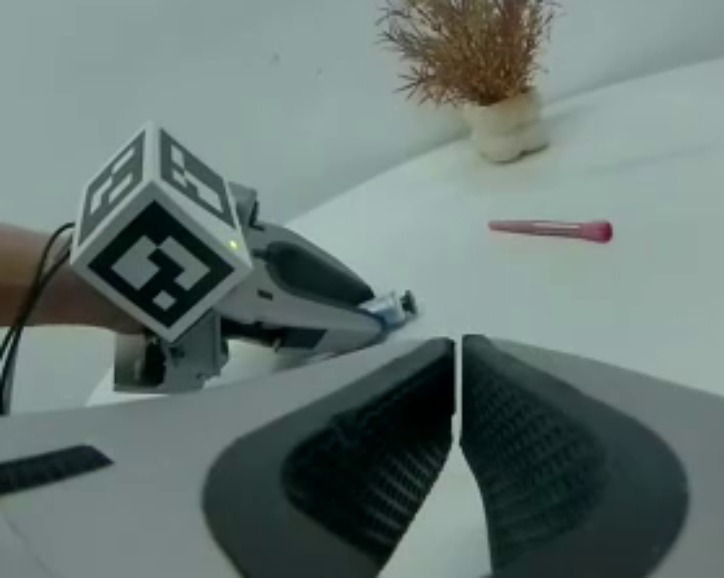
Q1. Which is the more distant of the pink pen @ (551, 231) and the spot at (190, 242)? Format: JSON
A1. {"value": "pink pen @ (551, 231)"}

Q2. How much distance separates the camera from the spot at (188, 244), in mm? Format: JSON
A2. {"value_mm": 186}

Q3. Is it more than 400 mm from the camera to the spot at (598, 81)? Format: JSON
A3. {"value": true}

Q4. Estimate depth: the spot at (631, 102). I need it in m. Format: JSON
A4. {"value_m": 0.448}

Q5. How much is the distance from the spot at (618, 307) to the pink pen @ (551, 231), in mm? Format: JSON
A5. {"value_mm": 103}

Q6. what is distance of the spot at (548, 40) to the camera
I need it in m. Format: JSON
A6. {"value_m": 0.503}

